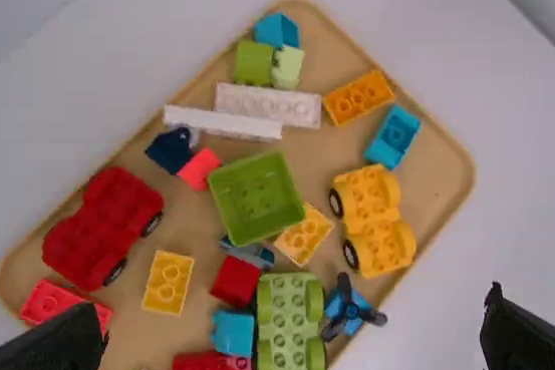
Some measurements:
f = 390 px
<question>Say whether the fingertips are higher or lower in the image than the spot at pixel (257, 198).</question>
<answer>lower</answer>
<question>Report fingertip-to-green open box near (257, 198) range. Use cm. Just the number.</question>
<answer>24.5</answer>
